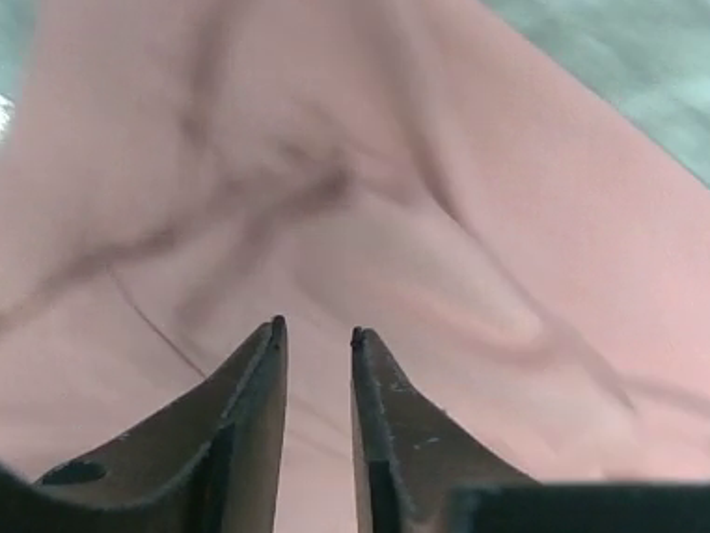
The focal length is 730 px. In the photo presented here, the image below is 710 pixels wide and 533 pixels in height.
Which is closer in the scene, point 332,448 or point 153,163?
point 153,163

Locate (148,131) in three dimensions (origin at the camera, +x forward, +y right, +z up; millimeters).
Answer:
(202, -58, 38)

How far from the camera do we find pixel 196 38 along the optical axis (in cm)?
19.6

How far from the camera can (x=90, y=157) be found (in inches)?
8.00

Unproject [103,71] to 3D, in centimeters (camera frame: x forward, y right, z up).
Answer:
(19.4, -6.8, 5.2)

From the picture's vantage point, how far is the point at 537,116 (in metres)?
0.24

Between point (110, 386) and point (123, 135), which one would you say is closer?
point (123, 135)

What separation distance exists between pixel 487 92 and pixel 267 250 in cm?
8.5

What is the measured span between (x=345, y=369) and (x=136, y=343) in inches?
2.88

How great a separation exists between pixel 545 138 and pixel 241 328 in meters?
0.12

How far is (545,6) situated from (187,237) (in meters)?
0.13

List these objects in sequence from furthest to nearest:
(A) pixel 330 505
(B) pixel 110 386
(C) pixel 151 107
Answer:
(A) pixel 330 505 → (B) pixel 110 386 → (C) pixel 151 107

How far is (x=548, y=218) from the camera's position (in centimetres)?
25.9

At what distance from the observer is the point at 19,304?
0.697ft

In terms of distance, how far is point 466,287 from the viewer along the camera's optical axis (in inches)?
10.14

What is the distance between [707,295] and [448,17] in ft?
0.56

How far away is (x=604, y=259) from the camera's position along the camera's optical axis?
0.28 m

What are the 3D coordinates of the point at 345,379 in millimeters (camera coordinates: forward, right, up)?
(259, -3, -40)

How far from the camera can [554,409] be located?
0.984ft

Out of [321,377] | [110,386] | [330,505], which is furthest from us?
[330,505]

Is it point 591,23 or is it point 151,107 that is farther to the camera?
point 591,23

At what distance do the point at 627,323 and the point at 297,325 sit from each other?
0.14 metres

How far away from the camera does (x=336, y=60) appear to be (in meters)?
0.21
